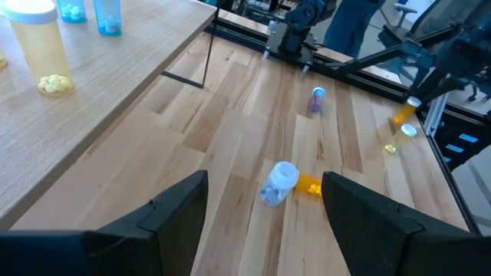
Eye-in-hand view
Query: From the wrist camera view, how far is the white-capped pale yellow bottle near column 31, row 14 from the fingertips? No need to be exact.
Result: 17 cm.
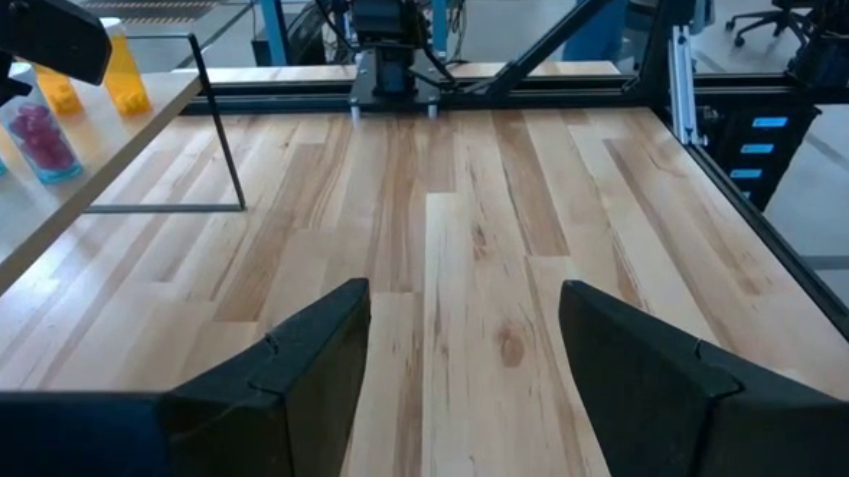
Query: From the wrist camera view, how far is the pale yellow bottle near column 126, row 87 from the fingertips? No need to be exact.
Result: 34 cm.
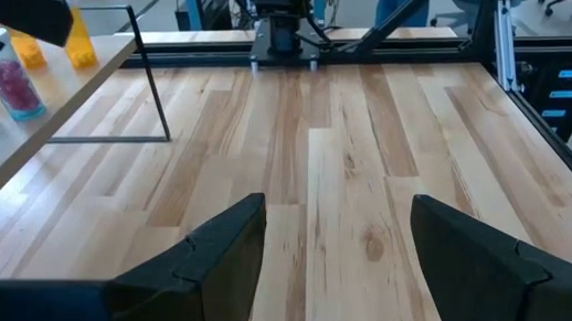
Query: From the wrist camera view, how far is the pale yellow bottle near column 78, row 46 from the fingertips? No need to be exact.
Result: 34 cm.
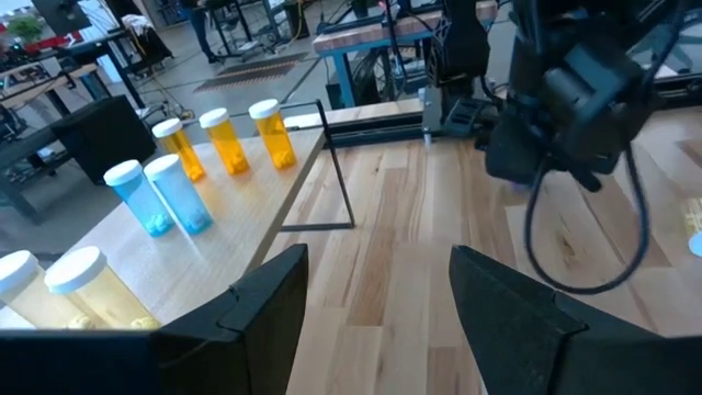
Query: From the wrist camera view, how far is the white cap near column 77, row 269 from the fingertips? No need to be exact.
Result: 16 cm.
